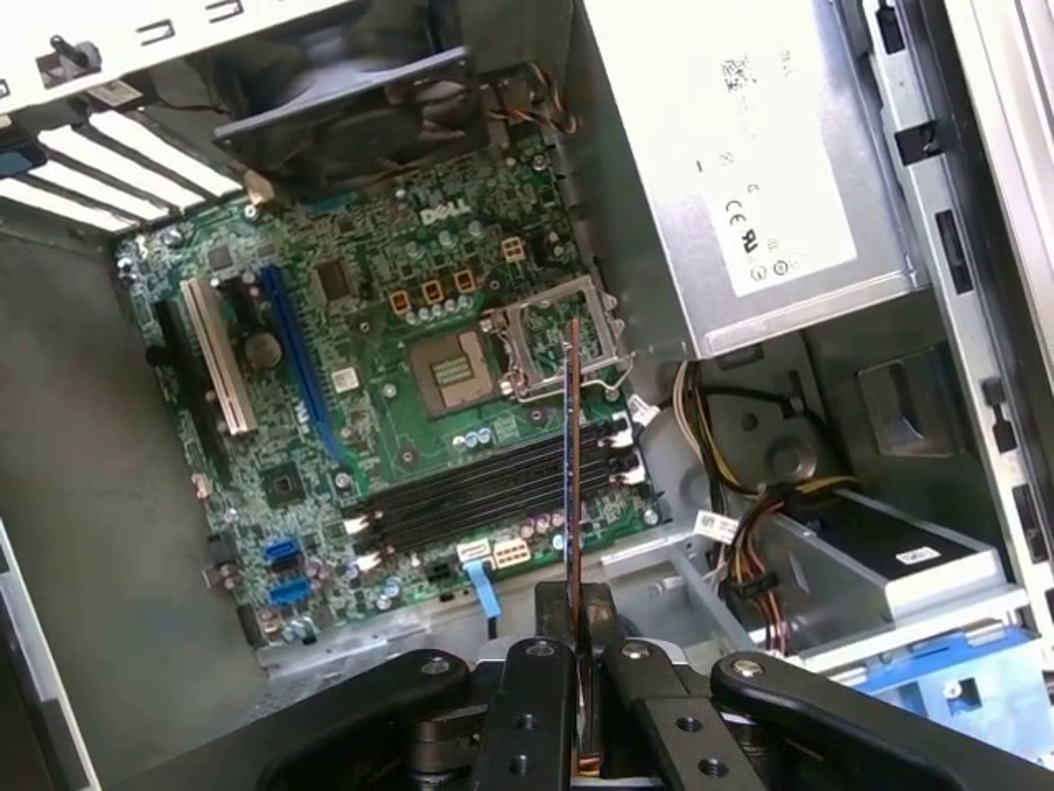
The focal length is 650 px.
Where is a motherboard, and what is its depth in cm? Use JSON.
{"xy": [356, 350], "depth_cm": 35.9}
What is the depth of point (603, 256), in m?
0.339
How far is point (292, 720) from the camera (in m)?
0.091
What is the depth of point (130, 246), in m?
0.357
